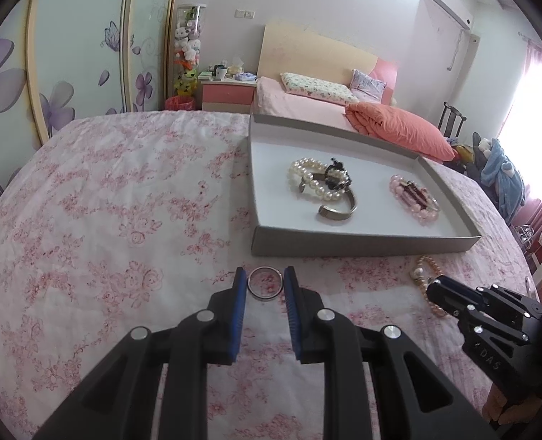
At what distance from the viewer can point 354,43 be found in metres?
1.567

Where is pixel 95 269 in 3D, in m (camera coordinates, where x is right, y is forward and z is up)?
(-0.136, 0.128, -0.039)

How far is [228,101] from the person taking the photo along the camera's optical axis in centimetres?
166.8

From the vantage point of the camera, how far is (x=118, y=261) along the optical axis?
13.8cm

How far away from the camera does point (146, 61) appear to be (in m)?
1.127

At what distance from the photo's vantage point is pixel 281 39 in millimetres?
1495

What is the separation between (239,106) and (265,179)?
1768 millimetres

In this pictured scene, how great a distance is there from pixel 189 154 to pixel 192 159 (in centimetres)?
1.3

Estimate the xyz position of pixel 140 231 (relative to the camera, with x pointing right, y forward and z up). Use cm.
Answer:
(-10.9, 16.1, -1.0)

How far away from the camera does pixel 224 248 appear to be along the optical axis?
0.554 feet

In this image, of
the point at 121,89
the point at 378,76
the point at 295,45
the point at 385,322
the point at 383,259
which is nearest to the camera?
the point at 385,322

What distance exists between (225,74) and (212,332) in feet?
6.639

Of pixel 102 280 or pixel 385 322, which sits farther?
pixel 385 322

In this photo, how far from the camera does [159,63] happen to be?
1367 mm

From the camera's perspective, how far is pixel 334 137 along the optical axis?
1.030ft

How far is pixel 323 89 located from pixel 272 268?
1.841m

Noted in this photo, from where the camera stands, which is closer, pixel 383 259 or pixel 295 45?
pixel 383 259
